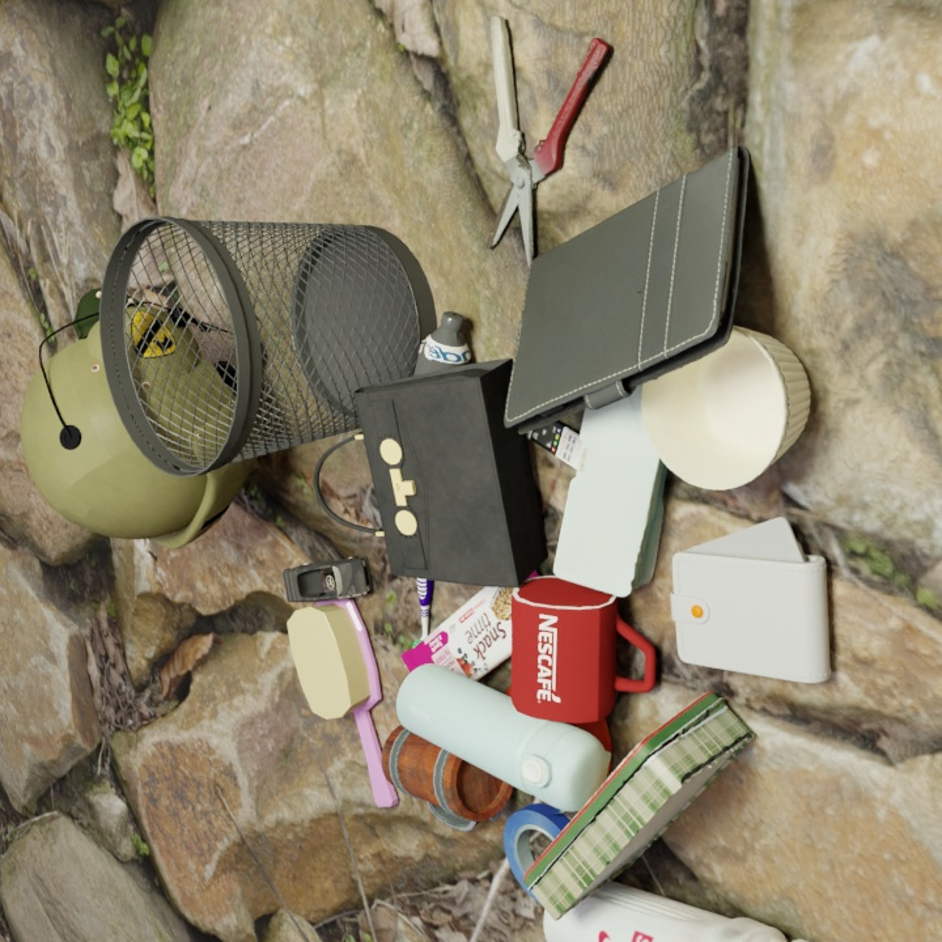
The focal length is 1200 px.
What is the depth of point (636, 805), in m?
0.911
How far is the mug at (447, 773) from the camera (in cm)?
113.3
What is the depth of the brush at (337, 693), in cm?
125.4
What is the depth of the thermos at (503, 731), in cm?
100.9
